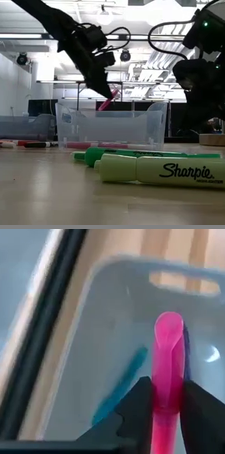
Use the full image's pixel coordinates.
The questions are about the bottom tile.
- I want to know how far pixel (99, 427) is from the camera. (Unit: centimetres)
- About 6.4 centimetres
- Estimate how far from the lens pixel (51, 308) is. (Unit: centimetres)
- About 26.4 centimetres
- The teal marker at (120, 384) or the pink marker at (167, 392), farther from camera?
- The teal marker
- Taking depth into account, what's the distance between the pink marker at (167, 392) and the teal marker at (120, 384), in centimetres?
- About 14.2 centimetres
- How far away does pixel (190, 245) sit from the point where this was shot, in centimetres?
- About 28.1 centimetres
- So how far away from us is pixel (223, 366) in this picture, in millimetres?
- About 225 millimetres
